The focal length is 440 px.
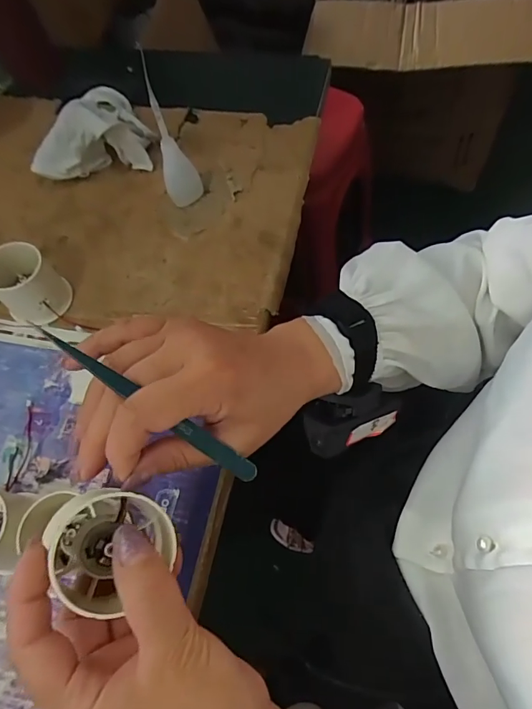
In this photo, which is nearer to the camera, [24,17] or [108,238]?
[108,238]

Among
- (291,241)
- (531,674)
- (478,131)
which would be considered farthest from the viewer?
(478,131)

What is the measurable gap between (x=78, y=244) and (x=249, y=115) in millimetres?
234

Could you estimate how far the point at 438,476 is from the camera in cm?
32.6

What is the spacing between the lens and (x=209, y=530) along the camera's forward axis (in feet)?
1.045

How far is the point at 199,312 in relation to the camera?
15.98 inches

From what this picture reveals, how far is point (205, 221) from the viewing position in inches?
17.86

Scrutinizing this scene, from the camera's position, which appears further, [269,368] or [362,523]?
[362,523]

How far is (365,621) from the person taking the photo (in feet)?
1.000

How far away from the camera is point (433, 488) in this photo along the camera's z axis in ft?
1.061

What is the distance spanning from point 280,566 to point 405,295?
0.742ft

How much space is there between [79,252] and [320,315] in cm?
28.6

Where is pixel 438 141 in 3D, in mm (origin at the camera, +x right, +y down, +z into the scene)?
(487, -578, 1232)

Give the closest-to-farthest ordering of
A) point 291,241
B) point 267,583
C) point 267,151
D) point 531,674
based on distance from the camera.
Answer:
1. point 531,674
2. point 267,583
3. point 291,241
4. point 267,151

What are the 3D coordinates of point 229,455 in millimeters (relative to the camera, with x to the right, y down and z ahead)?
(-18, 55, 231)

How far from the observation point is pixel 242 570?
332 millimetres

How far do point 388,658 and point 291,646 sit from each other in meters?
0.068

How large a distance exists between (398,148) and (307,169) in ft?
2.843

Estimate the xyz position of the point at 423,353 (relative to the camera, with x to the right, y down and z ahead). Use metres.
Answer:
(0.112, 0.001, 0.301)

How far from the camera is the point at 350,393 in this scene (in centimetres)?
29.0

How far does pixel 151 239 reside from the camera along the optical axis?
1.491 ft

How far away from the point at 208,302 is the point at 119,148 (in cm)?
20.8

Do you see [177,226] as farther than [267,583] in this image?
Yes
